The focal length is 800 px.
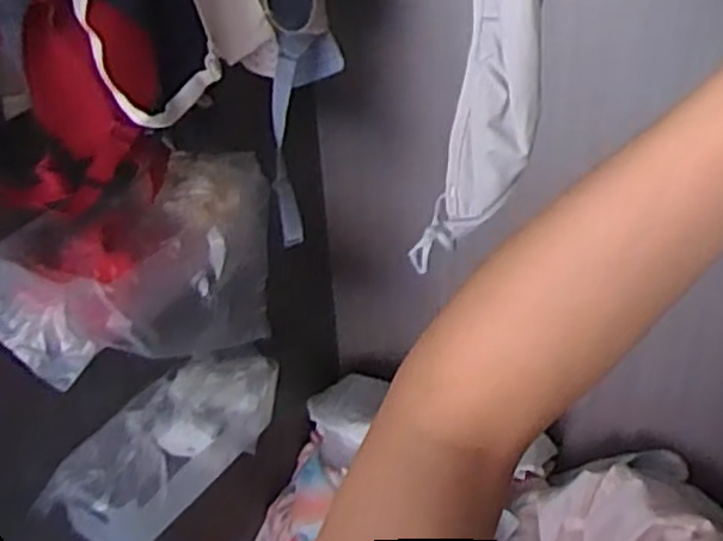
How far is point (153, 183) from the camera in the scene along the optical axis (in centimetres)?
70.5

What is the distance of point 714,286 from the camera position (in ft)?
2.895

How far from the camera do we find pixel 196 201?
755 millimetres

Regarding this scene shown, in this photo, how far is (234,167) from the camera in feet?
2.524

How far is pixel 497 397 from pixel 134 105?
410 mm

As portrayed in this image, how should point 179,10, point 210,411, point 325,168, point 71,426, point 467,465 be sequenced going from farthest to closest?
1. point 325,168
2. point 210,411
3. point 71,426
4. point 179,10
5. point 467,465

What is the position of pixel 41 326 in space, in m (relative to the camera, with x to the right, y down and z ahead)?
(-0.250, 0.044, 0.638)

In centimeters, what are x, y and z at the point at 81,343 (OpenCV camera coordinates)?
(-22.1, 5.7, 64.5)

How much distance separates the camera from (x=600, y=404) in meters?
1.065

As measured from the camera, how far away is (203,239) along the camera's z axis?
0.744 meters

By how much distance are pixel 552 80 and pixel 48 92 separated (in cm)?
48.4

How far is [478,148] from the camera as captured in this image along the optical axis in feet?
1.449

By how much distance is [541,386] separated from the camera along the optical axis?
32.0 centimetres

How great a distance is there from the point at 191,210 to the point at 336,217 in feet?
1.357

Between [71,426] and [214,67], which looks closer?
[214,67]

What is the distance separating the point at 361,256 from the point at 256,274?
42.0cm

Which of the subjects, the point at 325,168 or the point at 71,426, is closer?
the point at 71,426

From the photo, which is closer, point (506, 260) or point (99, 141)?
point (506, 260)

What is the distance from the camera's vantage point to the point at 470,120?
44.5 centimetres

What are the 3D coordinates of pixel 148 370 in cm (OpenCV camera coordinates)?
(-22.3, 10.5, 85.4)

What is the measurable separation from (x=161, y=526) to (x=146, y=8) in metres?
0.510

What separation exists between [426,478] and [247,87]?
1.778 ft

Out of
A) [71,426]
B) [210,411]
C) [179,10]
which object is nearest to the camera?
[179,10]
